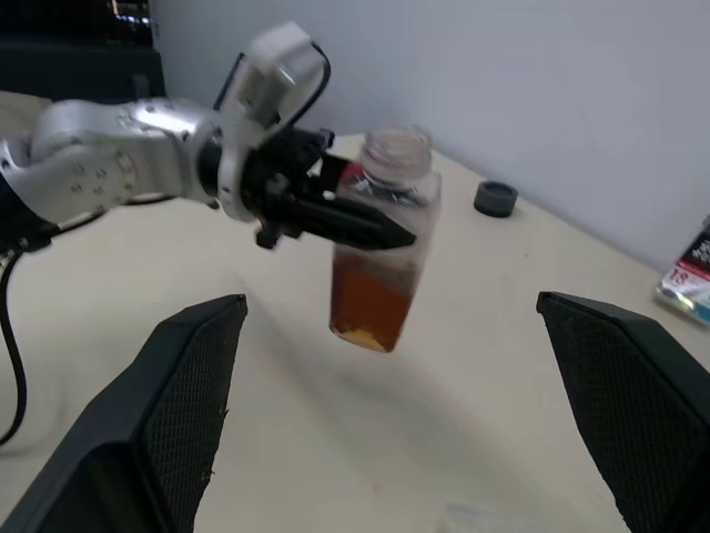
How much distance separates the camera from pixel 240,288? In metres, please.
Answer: 0.452m
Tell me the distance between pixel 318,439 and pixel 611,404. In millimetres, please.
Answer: 284mm
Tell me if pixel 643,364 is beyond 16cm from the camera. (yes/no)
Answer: No
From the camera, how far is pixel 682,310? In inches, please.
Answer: 20.3in
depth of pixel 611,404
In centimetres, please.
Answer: 7.6cm
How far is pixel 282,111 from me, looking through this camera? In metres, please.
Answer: 0.240m
